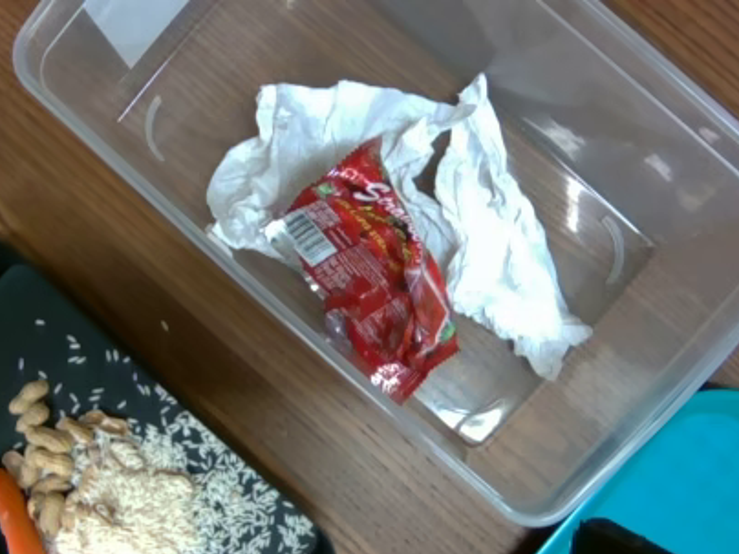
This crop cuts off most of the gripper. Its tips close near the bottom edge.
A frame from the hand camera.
Projected onto the approach axis, the distance from the fingertips to the white napkin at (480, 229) comes to 238 mm.
Depth-wise, along the approach, the red wrapper lies in front of the fingers by 220 mm.
In the pointing direction, the distance still to close between the jaws and the teal tray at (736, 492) is 189 mm.
Centering the tool tip on the white napkin calls for a sideways translation of 101 mm to the right.
Lining my fingers up with the teal tray takes a sideways move of 253 mm to the right.
